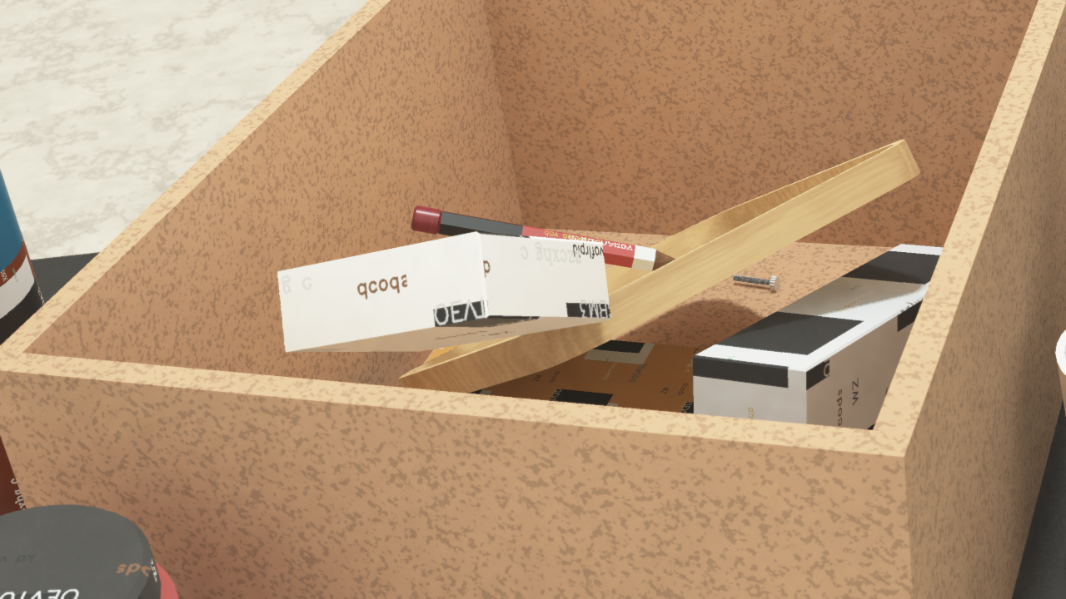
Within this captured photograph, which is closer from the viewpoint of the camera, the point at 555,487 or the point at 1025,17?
the point at 555,487

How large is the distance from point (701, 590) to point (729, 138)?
0.409 m

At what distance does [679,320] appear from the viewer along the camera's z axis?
0.894 metres

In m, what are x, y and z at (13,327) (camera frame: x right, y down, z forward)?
(-0.197, 0.011, 0.725)

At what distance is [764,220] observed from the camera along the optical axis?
70.1 cm

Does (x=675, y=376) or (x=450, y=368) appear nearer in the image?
(x=450, y=368)

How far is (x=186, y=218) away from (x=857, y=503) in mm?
299

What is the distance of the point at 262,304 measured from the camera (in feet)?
2.486

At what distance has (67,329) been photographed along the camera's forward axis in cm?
64.1

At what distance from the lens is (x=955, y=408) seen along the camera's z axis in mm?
567

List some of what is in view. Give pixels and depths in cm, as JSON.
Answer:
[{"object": "bolt", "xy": [770, 282], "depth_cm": 90.1}, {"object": "tray", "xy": [679, 271], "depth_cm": 68.3}]

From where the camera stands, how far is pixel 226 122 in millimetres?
2931

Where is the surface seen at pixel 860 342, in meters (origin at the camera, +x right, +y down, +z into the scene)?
(0.119, 0.016, 0.694)

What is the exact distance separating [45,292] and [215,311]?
1.076ft

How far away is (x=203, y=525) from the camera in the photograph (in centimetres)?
61.5

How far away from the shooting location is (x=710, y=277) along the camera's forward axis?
688 mm

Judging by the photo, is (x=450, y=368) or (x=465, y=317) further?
(x=450, y=368)

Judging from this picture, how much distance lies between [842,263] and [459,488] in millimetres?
398
